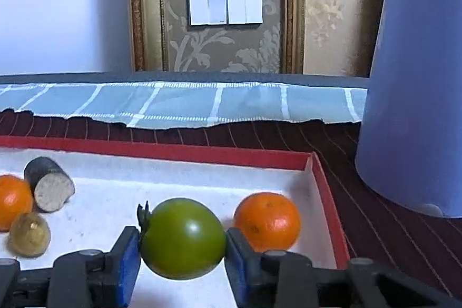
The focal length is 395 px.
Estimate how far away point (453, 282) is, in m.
0.20
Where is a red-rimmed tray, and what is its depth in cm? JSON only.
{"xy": [326, 195], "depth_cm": 25.0}
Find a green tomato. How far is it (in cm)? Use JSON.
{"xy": [183, 245], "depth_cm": 12.9}
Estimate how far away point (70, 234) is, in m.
0.27
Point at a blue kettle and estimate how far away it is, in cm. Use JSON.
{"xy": [452, 68], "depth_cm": 23.3}
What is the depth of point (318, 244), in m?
0.23
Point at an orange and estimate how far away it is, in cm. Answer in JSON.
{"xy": [6, 201], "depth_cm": 26.0}
